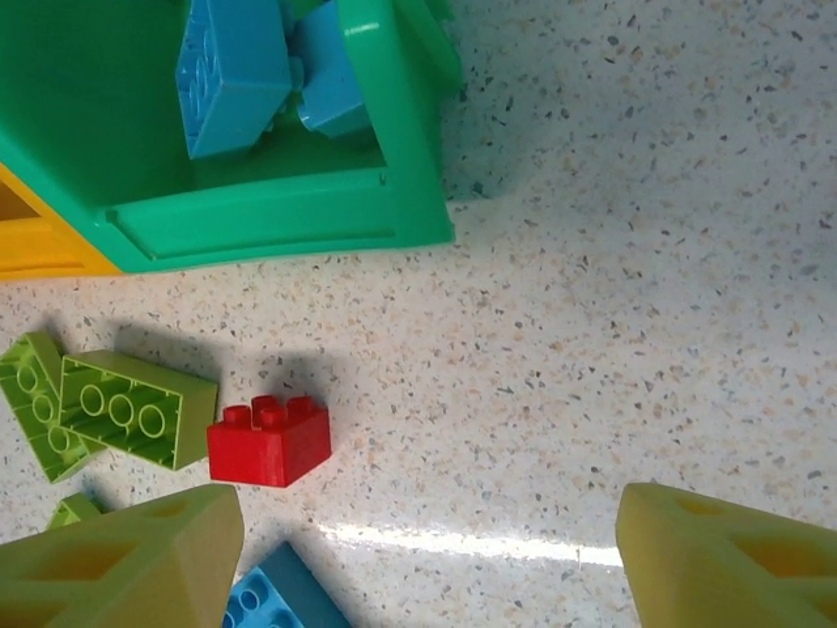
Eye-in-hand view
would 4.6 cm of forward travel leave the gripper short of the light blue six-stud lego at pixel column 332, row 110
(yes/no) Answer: Yes
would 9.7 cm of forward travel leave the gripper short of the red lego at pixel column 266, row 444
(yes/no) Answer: No
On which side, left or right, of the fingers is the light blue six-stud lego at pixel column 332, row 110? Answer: Left
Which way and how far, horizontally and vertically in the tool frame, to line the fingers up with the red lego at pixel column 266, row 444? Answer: 5.3 cm to the left and 4.0 cm down
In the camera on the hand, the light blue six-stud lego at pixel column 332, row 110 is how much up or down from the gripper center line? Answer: 6.1 cm up
